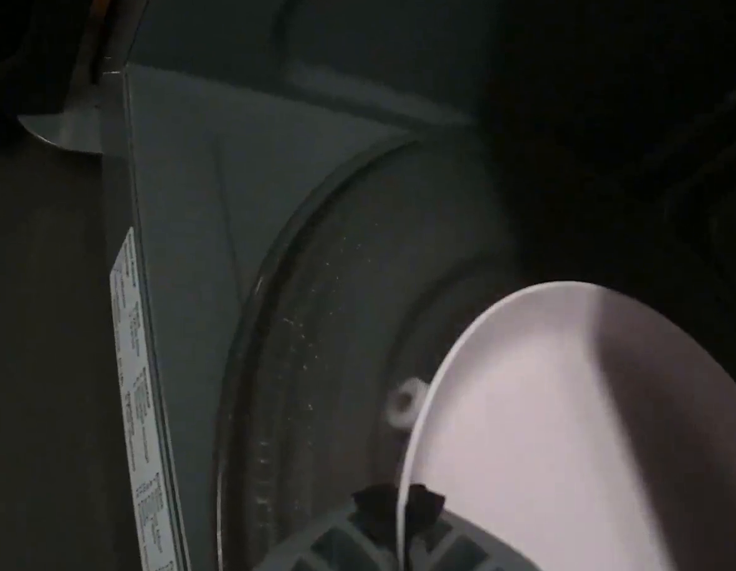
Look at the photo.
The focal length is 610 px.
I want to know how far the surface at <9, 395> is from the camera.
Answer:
16.4 cm
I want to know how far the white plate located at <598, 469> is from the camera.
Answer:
19.0 cm
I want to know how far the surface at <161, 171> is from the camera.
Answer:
17.7 cm
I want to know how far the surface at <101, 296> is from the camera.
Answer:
19.3 cm
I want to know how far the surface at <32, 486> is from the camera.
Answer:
15.6 cm
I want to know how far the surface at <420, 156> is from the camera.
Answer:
22.8 cm
